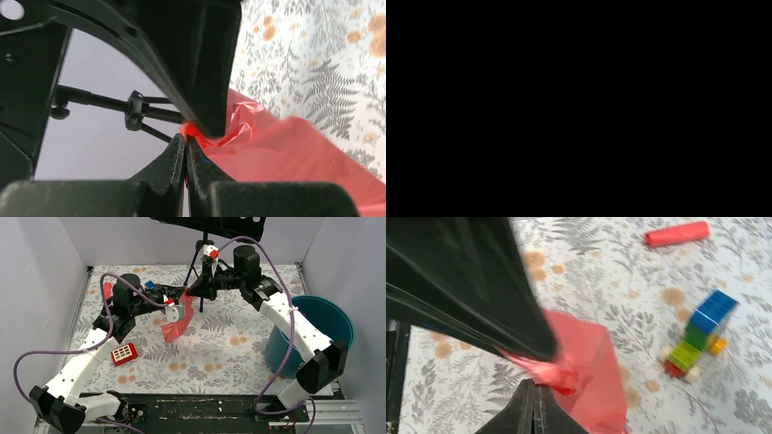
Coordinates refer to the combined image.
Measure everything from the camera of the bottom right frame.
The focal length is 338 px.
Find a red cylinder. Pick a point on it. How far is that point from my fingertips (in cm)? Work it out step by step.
Where the fingertips would meet: at (534, 386), depth ≈ 14.9 cm
Red cylinder: at (677, 233), depth ≈ 62.5 cm
Forward = object depth − fingertip depth = 62.5 − 14.9 = 47.6 cm
Right of the fingertips ≈ 26.2 cm
Down from the fingertips ≈ -22.4 cm
Total distance = √(forward² + right² + down²) = √(47.6² + 26.2² + (-22.4)²) = 58.8 cm
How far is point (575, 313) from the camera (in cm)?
57.9
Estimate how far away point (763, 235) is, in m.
0.632
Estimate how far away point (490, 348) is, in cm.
13.2
